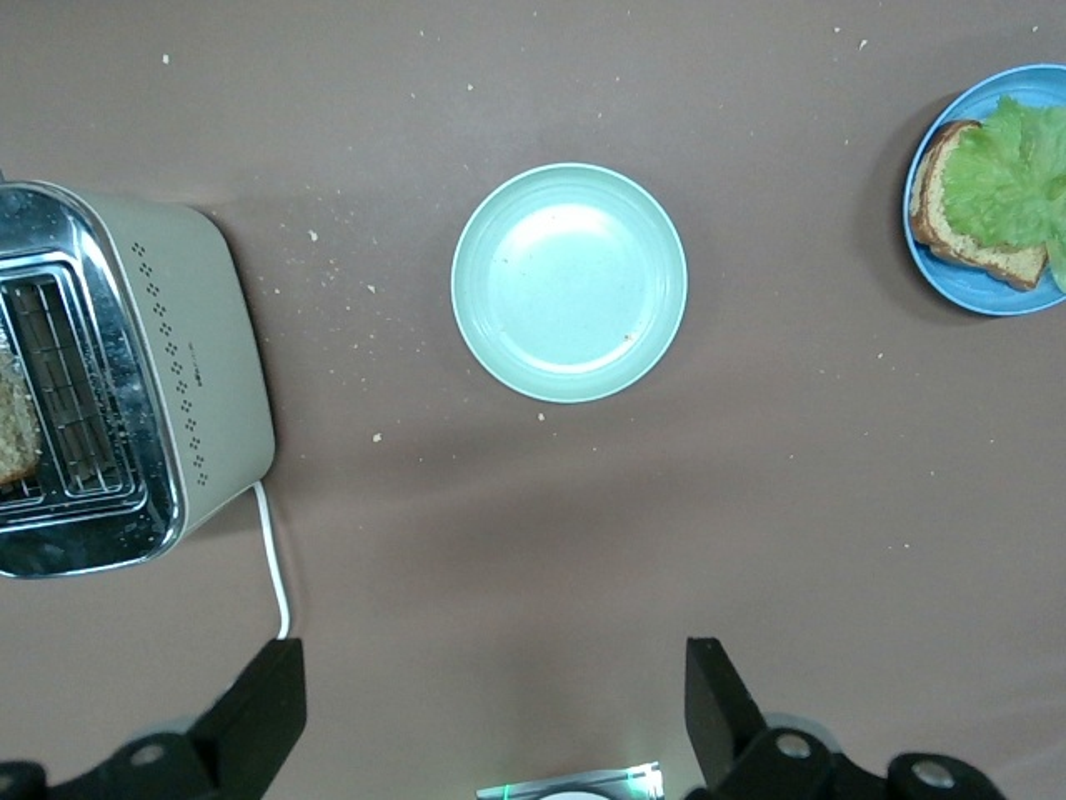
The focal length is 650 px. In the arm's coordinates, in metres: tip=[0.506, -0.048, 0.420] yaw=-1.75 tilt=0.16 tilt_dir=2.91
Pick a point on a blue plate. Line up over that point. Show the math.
Blue plate: at (568, 270)
Going straight down, the gripper lands at: (529, 362)
Error right in the image: about 0.036 m
Error up in the image: about 0.079 m
Image right, in the arm's axes = (cos(yaw), sin(yaw)) = (cos(-1.75), sin(-1.75)) = (-0.178, -0.984)
Image up, in the arm's axes = (-sin(yaw), cos(yaw)) = (0.984, -0.178)
Move = error right * image right + error up * image up = 0.036 * (-0.178, -0.984) + 0.079 * (0.984, -0.178) = (0.071, -0.049) m
Target = tip + move = (0.506, -0.048) + (0.071, -0.049) = (0.577, -0.097) m
Distance to move = sqrt(0.071^2 + (-0.049)^2) = 0.086 m
Lined up to begin with (within 0.02 m)? 0.086 >= 0.02, so no
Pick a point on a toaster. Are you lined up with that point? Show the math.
Toaster: at (127, 337)
Going straight down, the gripper lands at: (529, 362)
Error right in the image: about -0.241 m
Error up in the image: about 0.052 m
Image right, in the arm's axes = (cos(yaw), sin(yaw)) = (cos(-1.75), sin(-1.75)) = (-0.178, -0.984)
Image up, in the arm's axes = (-sin(yaw), cos(yaw)) = (0.984, -0.178)
Move = error right * image right + error up * image up = -0.241 * (-0.178, -0.984) + 0.052 * (0.984, -0.178) = (0.094, 0.228) m
Target = tip + move = (0.506, -0.048) + (0.094, 0.228) = (0.600, 0.180) m
Distance to move = sqrt(0.094^2 + 0.228^2) = 0.247 m
Lined up (within 0.02 m)? 0.247 >= 0.02, so no
